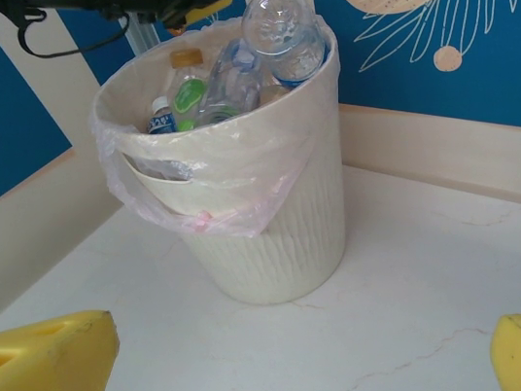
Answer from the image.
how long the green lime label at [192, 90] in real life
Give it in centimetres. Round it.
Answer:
Around 4cm
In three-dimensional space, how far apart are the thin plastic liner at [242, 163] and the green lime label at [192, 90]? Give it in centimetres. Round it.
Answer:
Around 13cm
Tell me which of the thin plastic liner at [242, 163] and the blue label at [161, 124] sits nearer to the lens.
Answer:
The thin plastic liner
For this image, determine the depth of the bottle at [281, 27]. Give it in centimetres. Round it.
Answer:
Around 36cm
